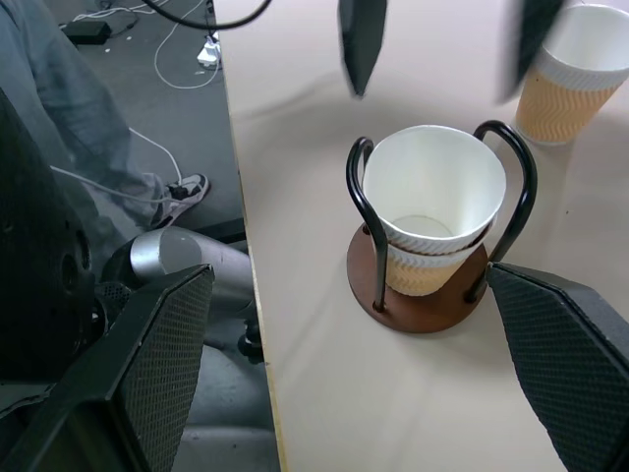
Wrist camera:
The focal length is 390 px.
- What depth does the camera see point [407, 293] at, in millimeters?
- 272 millimeters
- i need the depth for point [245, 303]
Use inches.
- 22.2 inches
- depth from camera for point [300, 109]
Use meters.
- 0.384 meters
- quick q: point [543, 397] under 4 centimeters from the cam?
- No
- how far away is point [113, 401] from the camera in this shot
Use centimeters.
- 5.6 centimeters
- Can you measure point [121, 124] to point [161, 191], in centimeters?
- 23.2 centimeters
